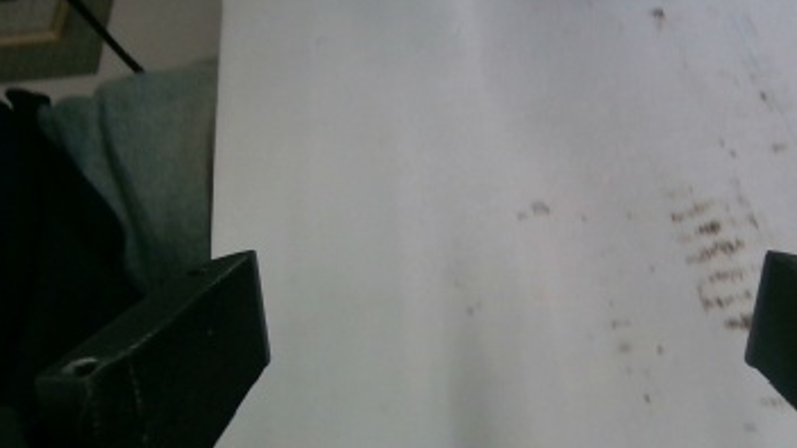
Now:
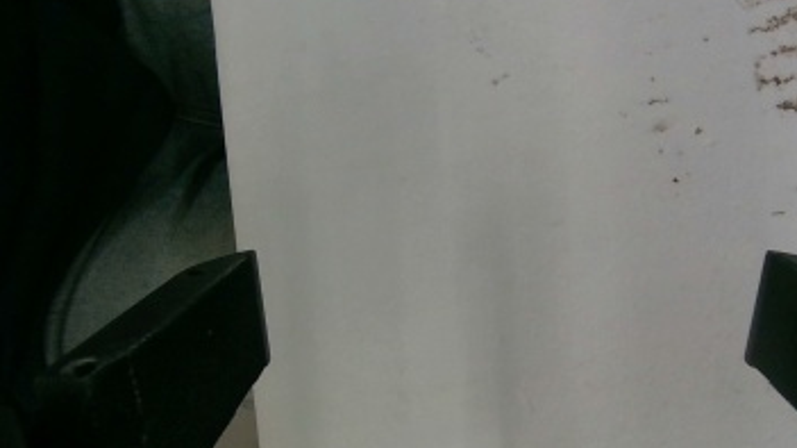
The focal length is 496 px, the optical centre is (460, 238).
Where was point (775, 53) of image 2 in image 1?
[712, 279]
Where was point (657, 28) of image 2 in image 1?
[609, 260]
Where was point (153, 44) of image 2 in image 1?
[145, 270]
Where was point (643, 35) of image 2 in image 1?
[598, 266]
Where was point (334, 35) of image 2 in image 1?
[324, 271]
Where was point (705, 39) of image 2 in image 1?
[651, 269]
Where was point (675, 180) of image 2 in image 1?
[647, 398]
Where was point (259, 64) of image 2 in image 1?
hidden
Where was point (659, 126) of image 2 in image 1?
[624, 346]
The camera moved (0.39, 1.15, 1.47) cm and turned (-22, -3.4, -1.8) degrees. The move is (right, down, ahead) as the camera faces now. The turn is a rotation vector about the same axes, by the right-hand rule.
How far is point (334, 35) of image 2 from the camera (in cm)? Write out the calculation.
Same point in image 1: (324, 271)
Lens distortion: small
Without the rotation = (324, 271) rotated by (22, 3.4, 1.8) degrees = (351, 72)
Parallax in y = 72 - 35 = 37 px
Pixels from centre = 72 - 238 = -166 px
Depth = (focal length * move down - pixels from centre * move ahead) / parallax = (496 * 1.15 - (-166) * 1.47) / 37 = (570.4 - (-244.02)) / 37 = 814.42 / 37 = 22.0 cm
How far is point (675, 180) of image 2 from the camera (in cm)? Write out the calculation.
Same point in image 1: (647, 398)
Lens distortion: small
Without the rotation = (647, 398) rotated by (22, 3.4, 1.8) degrees = (669, 210)
Parallax in y = 210 - 180 = 30 px
Pixels from centre = 210 - 238 = -28 px
Depth = (focal length * move down - pixels from centre * move ahead) / parallax = (496 * 1.15 - (-28) * 1.47) / 30 = (570.4 - (-41.16)) / 30 = 611.56 / 30 = 20.4 cm
